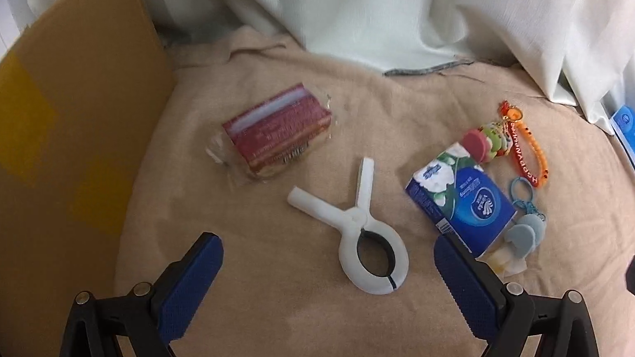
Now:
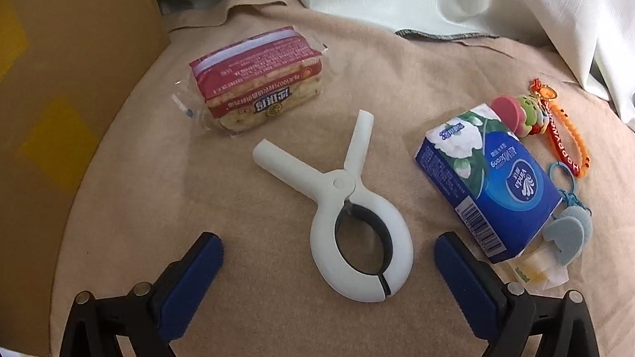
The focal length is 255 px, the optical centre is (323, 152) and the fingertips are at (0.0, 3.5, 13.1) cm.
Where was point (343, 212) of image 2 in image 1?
[360, 237]
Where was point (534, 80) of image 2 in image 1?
[503, 102]
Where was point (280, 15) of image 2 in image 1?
[280, 56]
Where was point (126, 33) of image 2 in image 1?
[141, 82]
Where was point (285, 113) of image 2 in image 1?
[303, 157]
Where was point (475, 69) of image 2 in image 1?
[452, 100]
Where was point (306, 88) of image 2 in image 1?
[319, 138]
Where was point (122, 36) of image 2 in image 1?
[137, 85]
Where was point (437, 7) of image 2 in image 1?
[418, 37]
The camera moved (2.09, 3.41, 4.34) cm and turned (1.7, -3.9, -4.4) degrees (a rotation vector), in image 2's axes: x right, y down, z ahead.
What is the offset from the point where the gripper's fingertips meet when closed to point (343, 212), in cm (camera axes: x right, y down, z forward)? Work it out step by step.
Same point in image 1: (360, 237)
Lens distortion: too large to triangulate
Estimated depth ≈ 11.1 cm
Right of the camera = (x - centre x) × depth / focal length = (343 - 323) × 11.1 / 255 = 0.9 cm
Down from the camera = (y - centre y) × depth / focal length = (212 - 152) × 11.1 / 255 = 2.6 cm
From the fingertips = (right, down, depth) - fingertips = (0.9, 2.6, 11.1) - (0.0, 3.5, 13.1) = (0.9, -0.9, -2.0) cm
Is that point where the fingertips would close? maybe
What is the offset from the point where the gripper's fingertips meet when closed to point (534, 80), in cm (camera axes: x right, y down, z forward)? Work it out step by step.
Same point in image 1: (503, 102)
Lens distortion: too large to triangulate
Estimated depth ≈ 15.7 cm
Right of the camera ≈ 18.3 cm
Down from the camera ≈ -6.3 cm
From the fingertips = (right, down, depth) - fingertips = (18.3, -6.3, 15.7) - (0.0, 3.5, 13.1) = (18.3, -9.8, 2.6) cm
Is that point where the fingertips would close? no
